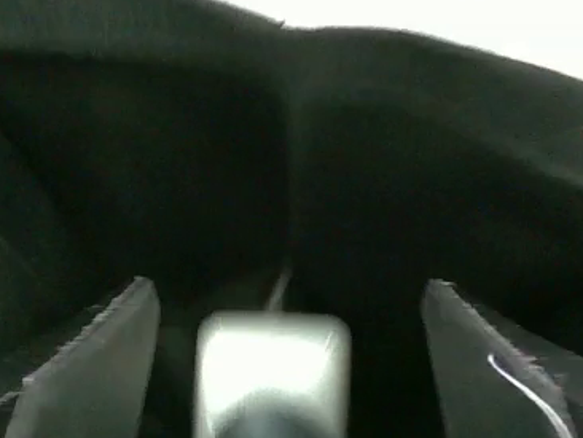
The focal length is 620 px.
As for the spot at pixel (32, 359) and the spot at pixel (145, 327), the farther away is the spot at pixel (145, 327).
Looking at the spot at pixel (74, 429) and the spot at pixel (461, 360), what sits nearer the lens is the spot at pixel (74, 429).
Looking through the camera, the spot at pixel (26, 424) is about 3in away.
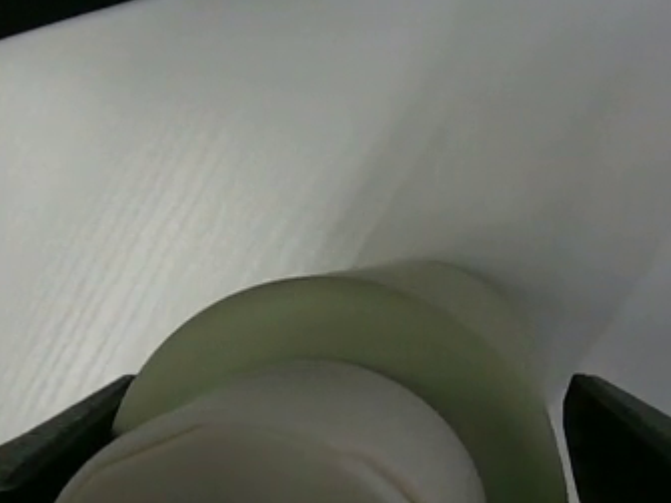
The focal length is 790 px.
Looking at the spot at pixel (335, 81) and the spot at pixel (173, 421), what sits nearer the lens is the spot at pixel (173, 421).
Looking through the camera, the spot at pixel (175, 161) is about 10in away.
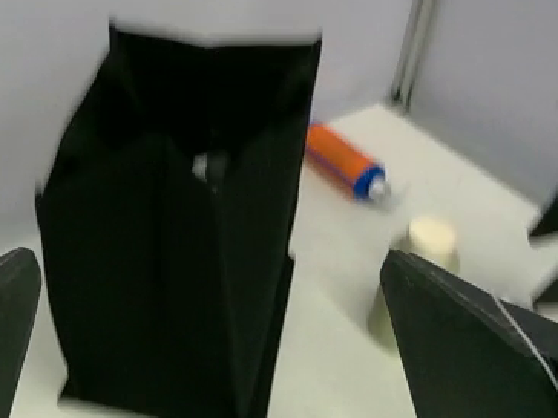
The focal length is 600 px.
Looking at the spot at pixel (292, 277) and the spot at pixel (486, 153), what sits nearer the lens is the spot at pixel (292, 277).
Looking through the camera, the spot at pixel (428, 60) is about 41in away.
